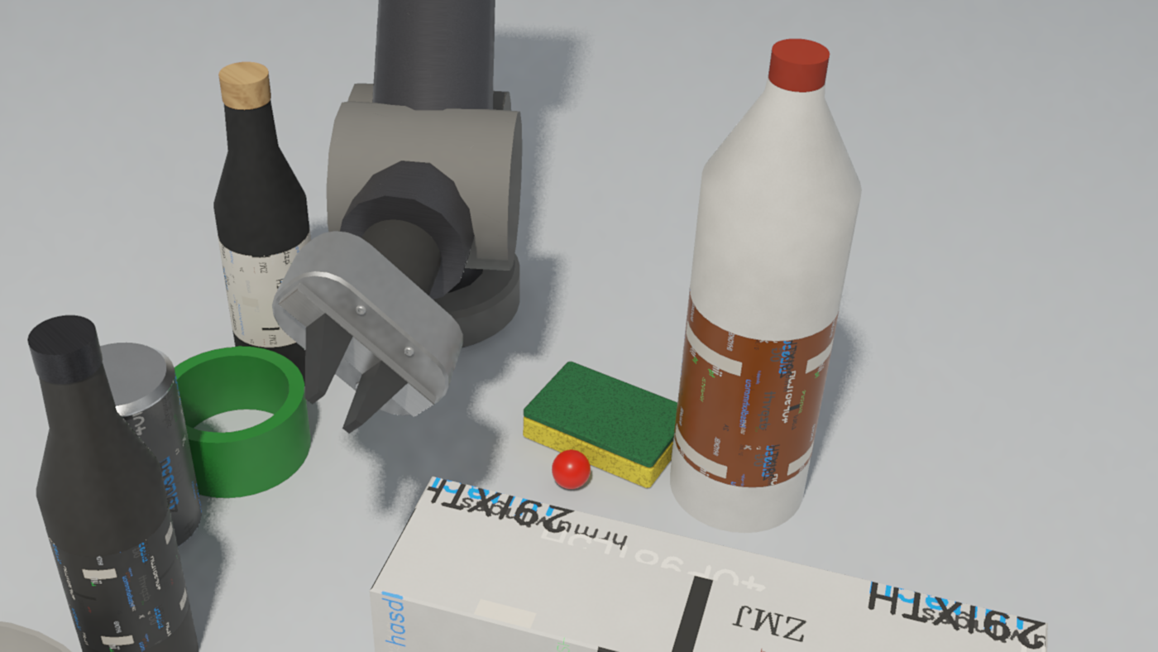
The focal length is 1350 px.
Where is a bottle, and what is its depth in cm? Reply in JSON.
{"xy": [763, 300], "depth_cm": 74.0}
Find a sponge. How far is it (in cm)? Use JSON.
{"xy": [604, 423], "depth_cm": 89.0}
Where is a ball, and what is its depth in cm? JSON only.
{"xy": [571, 469], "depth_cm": 86.0}
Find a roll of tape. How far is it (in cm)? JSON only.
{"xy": [254, 447], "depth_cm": 84.0}
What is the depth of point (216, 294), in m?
1.029
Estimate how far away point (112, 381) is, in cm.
75.9
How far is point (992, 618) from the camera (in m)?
0.411
